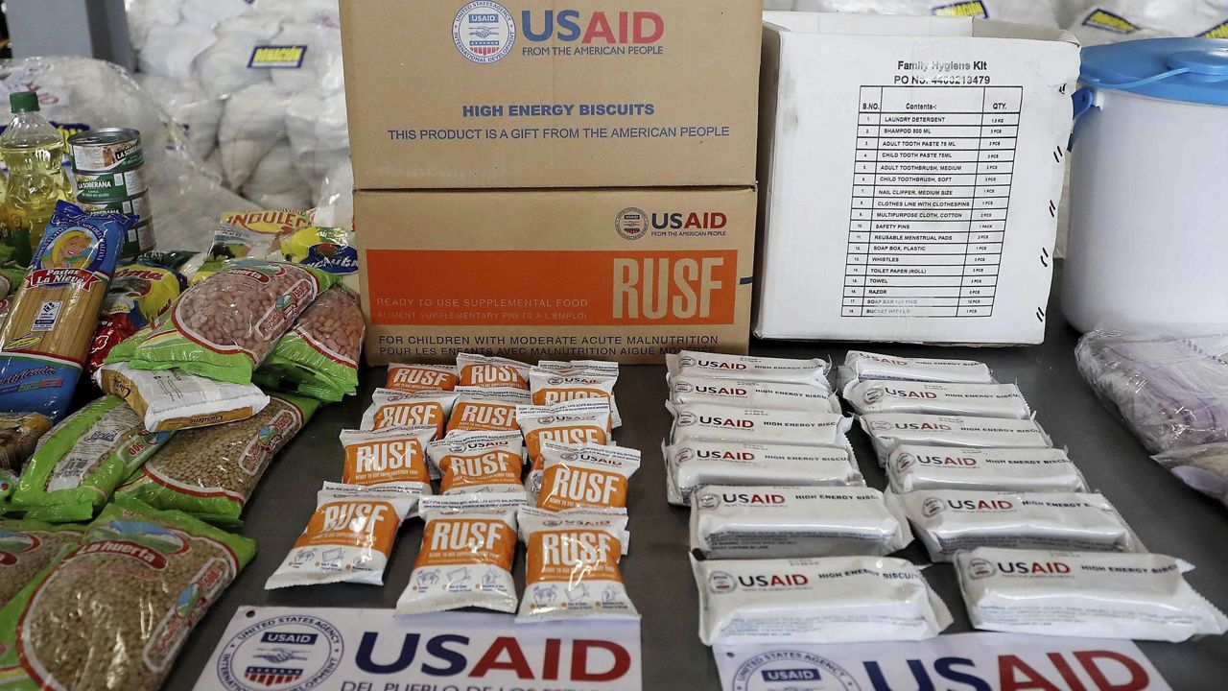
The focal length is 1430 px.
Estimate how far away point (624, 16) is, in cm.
126.1
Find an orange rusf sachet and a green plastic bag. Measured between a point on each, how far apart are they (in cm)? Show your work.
Orange rusf sachet: at (347, 535), depth ≈ 109.9 cm
Green plastic bag: at (228, 321), depth ≈ 126.9 cm
Gap in the image plane ≈ 21.6 cm
Depth gap = 126.9 - 109.9 = 17.0 cm
Straight-line distance = √(gap in the image plane² + depth gap²) = √(21.6² + 17.0²) = 27.5 cm
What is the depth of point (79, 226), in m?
1.37
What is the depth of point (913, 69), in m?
1.30
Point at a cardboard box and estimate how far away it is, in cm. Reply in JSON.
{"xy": [554, 272], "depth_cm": 135.2}
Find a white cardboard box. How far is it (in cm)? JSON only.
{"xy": [909, 178], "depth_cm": 135.0}
